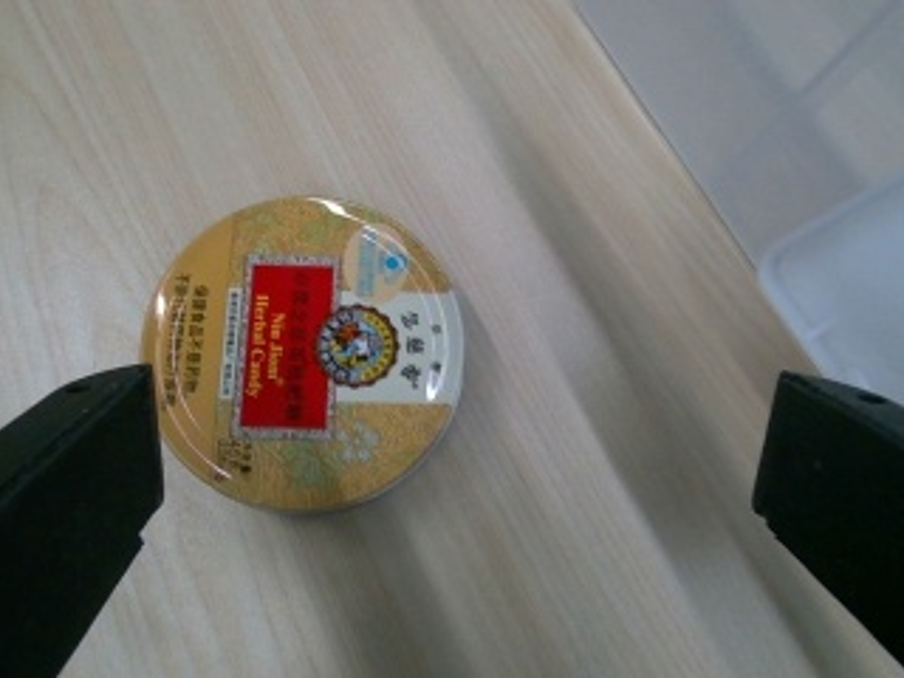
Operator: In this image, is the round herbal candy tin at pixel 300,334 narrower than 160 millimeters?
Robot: yes
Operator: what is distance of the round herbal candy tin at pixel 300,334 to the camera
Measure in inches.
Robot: 5.2 inches.
